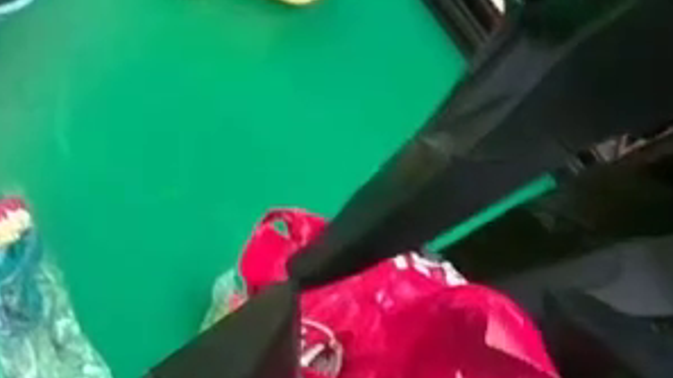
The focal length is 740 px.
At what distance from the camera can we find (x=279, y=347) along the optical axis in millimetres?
86

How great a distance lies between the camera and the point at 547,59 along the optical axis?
0.12 meters

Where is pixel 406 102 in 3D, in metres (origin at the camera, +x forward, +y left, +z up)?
(0.458, -0.043, 0.054)

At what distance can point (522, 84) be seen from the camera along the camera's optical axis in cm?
11.8

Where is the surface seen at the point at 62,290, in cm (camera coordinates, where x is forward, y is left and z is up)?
(24.1, 9.1, -3.4)

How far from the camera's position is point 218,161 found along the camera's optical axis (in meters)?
0.32

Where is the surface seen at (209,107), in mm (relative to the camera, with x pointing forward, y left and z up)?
(333, 58, 37)

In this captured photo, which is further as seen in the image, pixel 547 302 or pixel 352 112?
pixel 352 112

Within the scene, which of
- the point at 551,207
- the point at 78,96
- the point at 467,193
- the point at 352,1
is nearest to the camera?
the point at 467,193

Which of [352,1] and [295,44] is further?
[352,1]

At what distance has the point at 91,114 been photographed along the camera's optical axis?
284 millimetres

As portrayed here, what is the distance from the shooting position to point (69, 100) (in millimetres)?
279

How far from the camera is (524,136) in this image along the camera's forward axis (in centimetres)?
11.8

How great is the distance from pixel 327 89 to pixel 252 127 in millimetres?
71

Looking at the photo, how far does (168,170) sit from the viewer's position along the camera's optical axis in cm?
29.9

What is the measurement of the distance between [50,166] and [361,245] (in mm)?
175

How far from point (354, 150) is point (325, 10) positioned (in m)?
0.10

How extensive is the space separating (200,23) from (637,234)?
10.66 inches

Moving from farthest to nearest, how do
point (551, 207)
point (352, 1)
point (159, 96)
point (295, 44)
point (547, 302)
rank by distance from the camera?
point (352, 1), point (295, 44), point (159, 96), point (551, 207), point (547, 302)

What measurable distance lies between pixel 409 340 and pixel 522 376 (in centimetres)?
1.6

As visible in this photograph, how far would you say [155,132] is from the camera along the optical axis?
0.994 ft

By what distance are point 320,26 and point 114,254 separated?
213 millimetres

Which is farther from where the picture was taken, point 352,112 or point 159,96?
point 352,112
